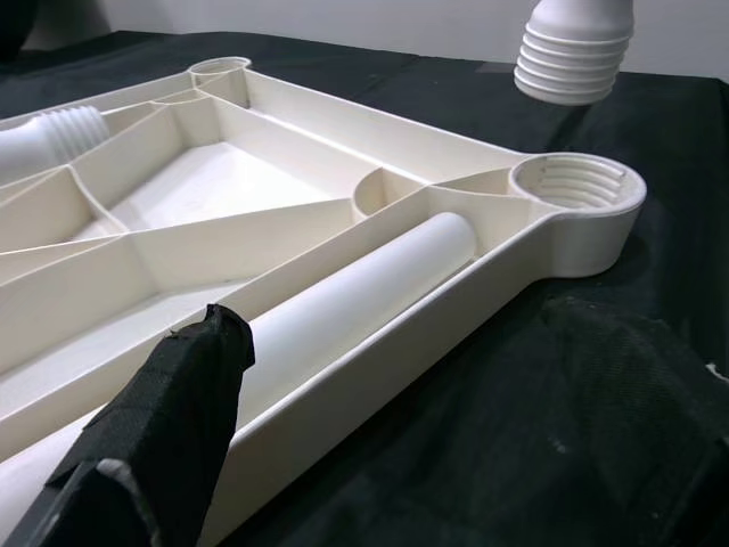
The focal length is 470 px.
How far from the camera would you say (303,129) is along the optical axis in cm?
33.6

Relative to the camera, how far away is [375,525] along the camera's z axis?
126 millimetres

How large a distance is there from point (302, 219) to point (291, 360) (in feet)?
0.28

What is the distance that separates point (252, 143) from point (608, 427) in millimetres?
286

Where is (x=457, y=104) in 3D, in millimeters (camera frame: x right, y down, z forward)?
(67, -136, 378)

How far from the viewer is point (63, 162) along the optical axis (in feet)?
0.90

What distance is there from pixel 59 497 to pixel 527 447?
0.12 m

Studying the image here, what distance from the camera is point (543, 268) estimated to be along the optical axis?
0.20 meters

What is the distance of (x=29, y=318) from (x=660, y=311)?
0.24 metres

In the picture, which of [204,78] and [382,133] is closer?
[382,133]

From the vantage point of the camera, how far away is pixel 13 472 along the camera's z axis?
11.1 cm

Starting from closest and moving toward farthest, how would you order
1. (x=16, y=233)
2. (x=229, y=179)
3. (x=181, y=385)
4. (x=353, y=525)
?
(x=181, y=385)
(x=353, y=525)
(x=16, y=233)
(x=229, y=179)

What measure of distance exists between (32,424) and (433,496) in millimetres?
112

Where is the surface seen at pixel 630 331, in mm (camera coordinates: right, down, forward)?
(42, 10, 77)

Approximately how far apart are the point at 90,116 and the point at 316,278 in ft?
0.70

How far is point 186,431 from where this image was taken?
0.07m

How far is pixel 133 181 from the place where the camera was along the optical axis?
0.29 metres

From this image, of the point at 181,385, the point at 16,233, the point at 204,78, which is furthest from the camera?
the point at 204,78

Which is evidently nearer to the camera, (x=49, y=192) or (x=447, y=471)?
(x=447, y=471)

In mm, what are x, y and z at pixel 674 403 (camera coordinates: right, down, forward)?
(42, 18, 65)

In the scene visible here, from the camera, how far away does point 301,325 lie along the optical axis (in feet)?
0.48

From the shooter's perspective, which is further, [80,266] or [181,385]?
[80,266]

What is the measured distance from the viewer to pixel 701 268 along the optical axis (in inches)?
7.72
